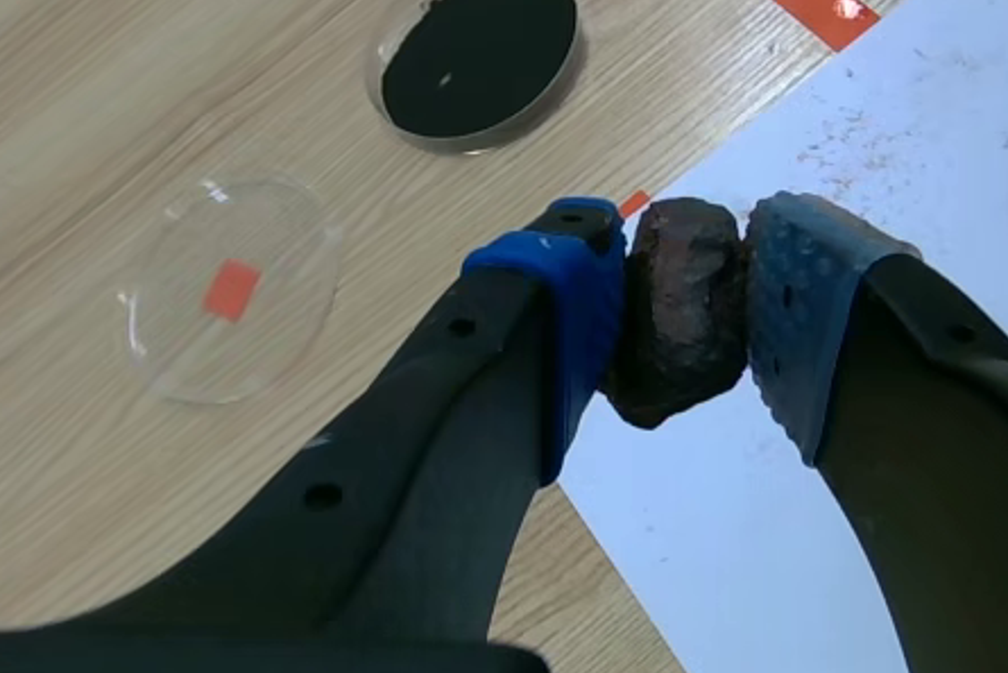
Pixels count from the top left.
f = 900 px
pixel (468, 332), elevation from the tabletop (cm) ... 17.4
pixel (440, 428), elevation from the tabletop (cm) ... 18.9
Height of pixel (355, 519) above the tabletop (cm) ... 19.9
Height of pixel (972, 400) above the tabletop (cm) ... 17.3
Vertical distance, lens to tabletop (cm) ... 26.6
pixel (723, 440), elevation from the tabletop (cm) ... 0.0
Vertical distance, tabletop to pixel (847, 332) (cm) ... 15.5
